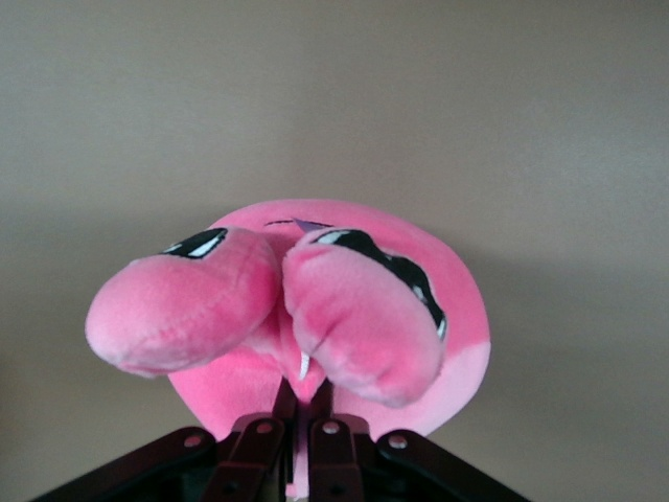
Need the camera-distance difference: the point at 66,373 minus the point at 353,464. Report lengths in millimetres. 232 millimetres
